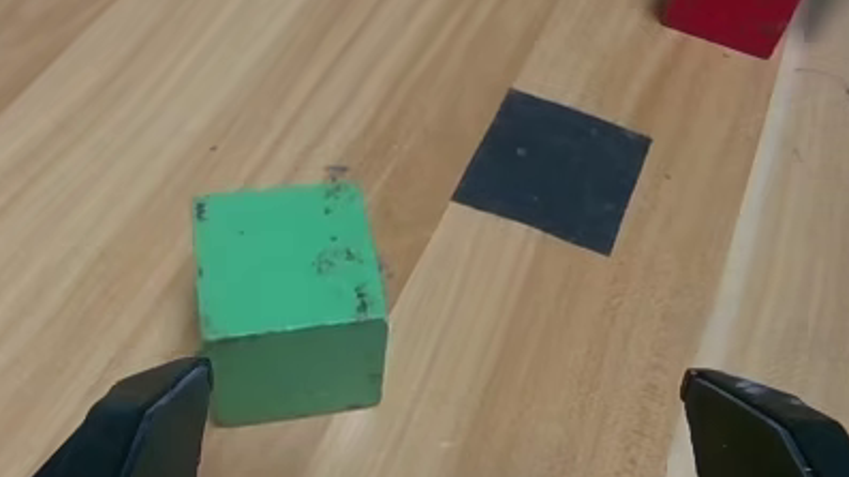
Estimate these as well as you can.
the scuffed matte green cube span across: 39mm
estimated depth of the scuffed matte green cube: 184mm
